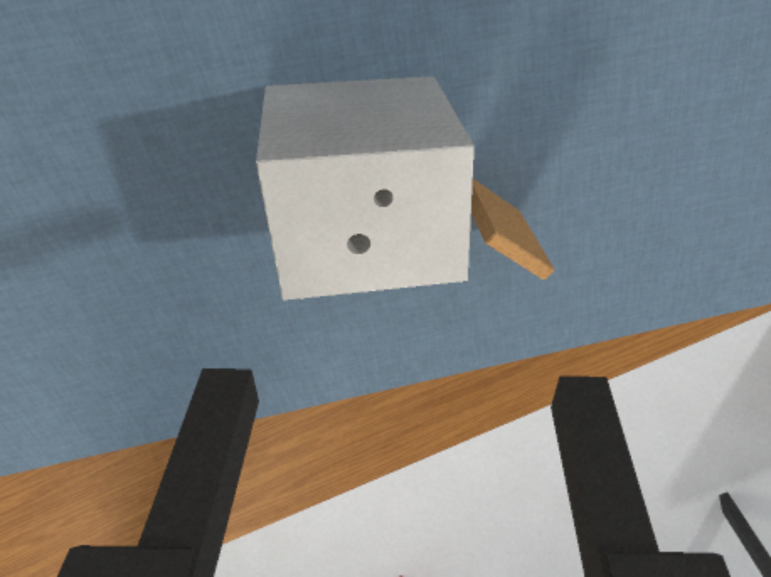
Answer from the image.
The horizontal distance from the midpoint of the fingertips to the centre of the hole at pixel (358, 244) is 0.011 m.
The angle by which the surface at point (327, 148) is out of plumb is 1°.
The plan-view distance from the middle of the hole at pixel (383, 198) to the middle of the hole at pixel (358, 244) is 0.020 m.
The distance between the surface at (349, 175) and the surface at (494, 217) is 0.082 m.
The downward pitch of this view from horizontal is 53°.
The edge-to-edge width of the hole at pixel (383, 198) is 0.007 m.
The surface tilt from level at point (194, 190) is 0°.
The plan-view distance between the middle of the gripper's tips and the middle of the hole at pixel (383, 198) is 0.009 m.
